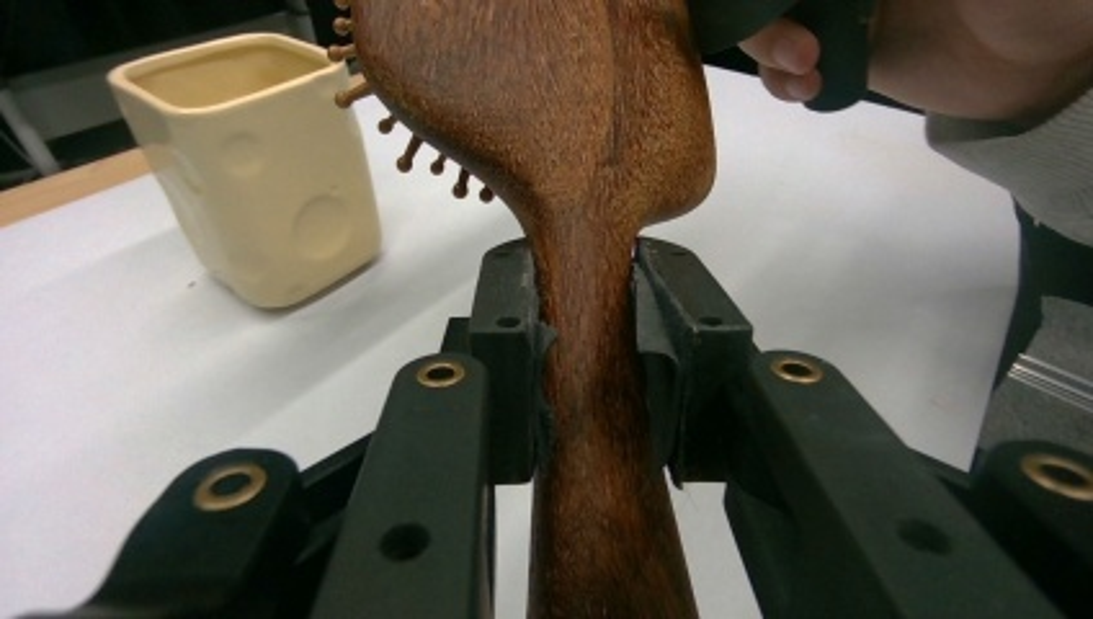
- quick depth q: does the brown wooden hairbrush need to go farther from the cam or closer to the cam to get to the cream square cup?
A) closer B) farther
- B
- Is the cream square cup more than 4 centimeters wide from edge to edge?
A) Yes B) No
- A
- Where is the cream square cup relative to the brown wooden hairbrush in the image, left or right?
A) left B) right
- A
